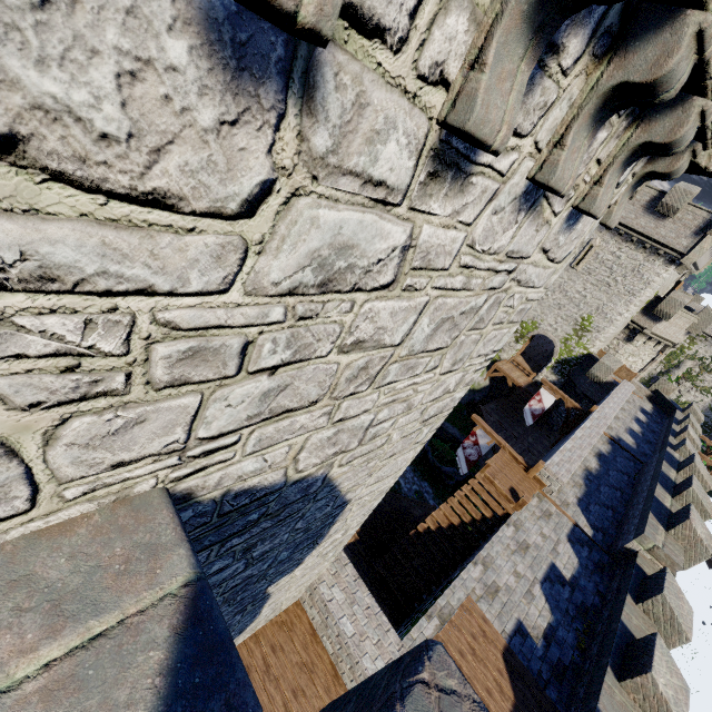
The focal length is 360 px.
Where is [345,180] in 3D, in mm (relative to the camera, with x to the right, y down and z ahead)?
(-40, -665, 1351)

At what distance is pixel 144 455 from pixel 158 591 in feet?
1.95

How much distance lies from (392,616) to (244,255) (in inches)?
529

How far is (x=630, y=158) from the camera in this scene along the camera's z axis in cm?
267

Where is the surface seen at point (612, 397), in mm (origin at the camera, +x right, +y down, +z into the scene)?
(17355, 2823, 24094)

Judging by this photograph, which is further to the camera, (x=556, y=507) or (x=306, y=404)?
(x=556, y=507)

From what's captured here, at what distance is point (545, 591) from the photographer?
1105 centimetres

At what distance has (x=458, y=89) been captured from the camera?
1.34 m

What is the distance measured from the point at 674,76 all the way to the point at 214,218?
2.27 m

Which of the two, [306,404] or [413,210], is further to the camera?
[306,404]

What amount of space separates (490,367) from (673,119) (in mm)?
34630

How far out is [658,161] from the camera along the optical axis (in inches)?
125

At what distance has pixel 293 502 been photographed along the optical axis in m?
3.44

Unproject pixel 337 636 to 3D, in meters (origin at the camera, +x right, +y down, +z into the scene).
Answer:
(-0.37, 5.72, 7.25)

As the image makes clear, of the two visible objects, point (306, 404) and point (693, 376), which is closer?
point (306, 404)

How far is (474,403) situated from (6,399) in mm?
36121

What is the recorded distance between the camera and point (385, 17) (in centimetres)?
105

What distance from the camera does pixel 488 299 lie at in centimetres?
309

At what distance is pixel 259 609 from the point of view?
602 centimetres

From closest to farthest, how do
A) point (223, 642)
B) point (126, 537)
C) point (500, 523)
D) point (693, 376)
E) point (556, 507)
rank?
point (223, 642)
point (126, 537)
point (500, 523)
point (556, 507)
point (693, 376)

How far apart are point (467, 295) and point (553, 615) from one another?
40.2ft

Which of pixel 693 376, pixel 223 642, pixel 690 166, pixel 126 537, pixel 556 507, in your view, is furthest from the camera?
pixel 693 376

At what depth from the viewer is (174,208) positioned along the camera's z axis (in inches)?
41.1
